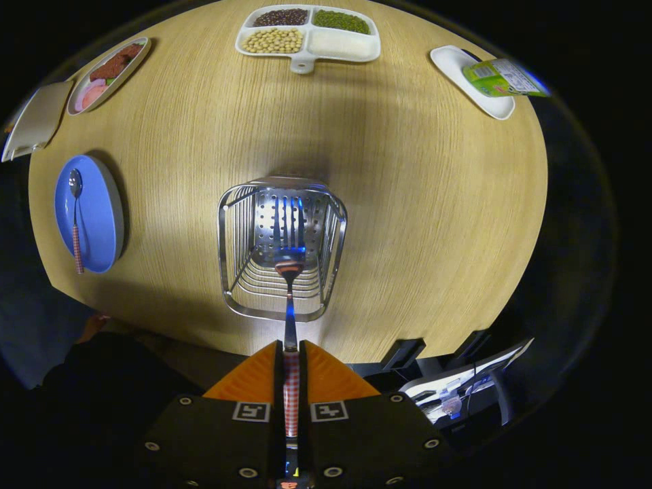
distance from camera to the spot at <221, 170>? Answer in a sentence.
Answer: The range from the camera to the spot at <221, 170> is 199 millimetres.
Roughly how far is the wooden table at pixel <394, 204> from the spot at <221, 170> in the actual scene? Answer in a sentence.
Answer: As the crow flies, the wooden table at pixel <394, 204> to the spot at <221, 170> is 181 millimetres.
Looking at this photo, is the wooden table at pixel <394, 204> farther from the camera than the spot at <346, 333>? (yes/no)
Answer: No
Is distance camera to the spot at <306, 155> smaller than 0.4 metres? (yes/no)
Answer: Yes
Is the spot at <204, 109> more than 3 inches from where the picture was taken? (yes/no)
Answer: Yes
